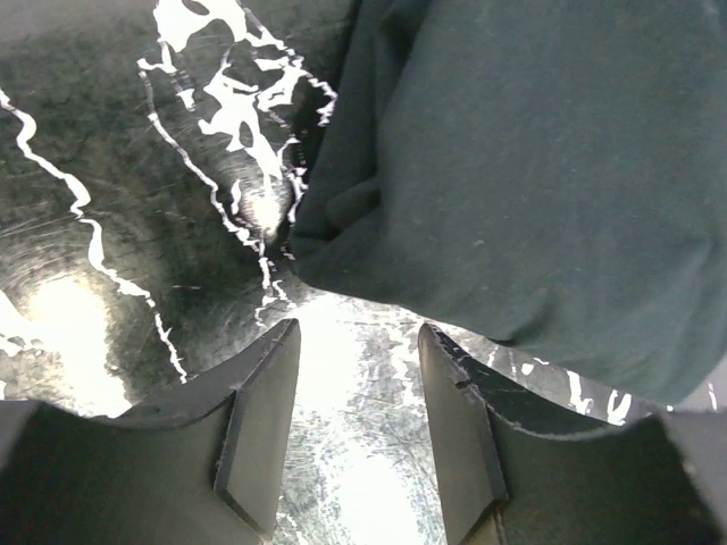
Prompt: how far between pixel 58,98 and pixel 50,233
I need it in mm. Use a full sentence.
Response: The Euclidean distance from pixel 58,98 to pixel 50,233 measures 42 millimetres.

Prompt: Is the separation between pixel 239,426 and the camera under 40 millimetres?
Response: No.

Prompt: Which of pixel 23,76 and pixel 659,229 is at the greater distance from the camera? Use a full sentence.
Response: Between pixel 23,76 and pixel 659,229, the more distant from the lens is pixel 659,229.

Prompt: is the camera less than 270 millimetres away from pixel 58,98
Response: Yes.

